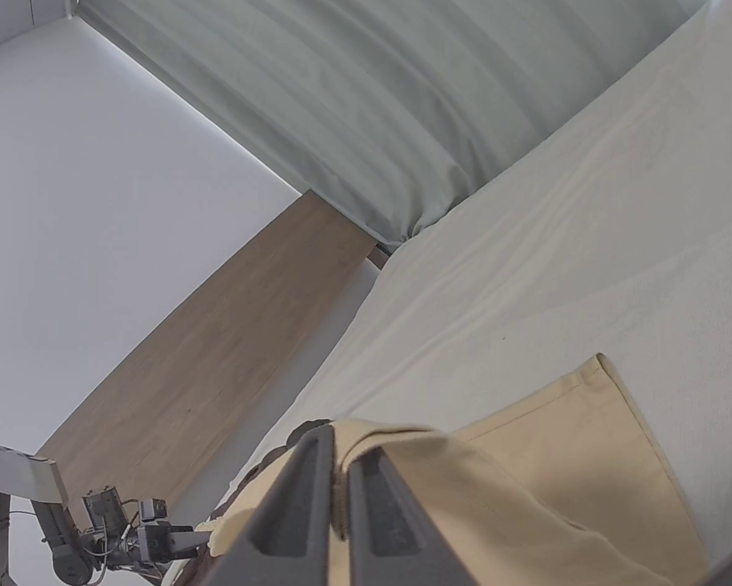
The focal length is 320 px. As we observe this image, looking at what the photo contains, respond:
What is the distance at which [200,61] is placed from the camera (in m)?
1.078

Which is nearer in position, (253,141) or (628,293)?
(628,293)

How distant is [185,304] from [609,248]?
111.1 centimetres

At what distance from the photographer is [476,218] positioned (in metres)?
0.853

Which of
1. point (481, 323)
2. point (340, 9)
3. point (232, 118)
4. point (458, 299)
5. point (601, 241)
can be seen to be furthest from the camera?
point (232, 118)

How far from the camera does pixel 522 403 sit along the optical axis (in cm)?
29.9

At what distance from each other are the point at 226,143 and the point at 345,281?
87.1cm

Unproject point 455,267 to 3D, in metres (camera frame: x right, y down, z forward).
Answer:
(0.207, -0.056, 0.734)

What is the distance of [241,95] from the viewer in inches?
45.51

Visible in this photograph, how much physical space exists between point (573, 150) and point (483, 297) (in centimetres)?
40.8

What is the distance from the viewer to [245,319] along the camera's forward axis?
106.2cm

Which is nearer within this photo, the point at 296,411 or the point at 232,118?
the point at 296,411

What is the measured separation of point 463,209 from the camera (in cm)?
102.4

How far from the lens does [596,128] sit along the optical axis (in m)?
0.562

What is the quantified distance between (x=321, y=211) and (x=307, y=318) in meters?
0.494

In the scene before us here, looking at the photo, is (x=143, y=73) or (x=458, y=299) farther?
(x=143, y=73)

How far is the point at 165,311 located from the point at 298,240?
576mm

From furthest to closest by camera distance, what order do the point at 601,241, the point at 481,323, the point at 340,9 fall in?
the point at 340,9 → the point at 481,323 → the point at 601,241

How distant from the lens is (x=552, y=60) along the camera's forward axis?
2.202ft

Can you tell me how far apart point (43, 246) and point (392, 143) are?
4.393ft

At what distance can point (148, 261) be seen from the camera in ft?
3.325

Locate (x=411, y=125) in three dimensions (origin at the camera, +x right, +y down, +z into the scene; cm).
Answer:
(15.9, -54.6, 98.3)

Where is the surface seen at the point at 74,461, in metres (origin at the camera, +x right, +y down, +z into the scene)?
(-0.816, 0.512, 0.660)
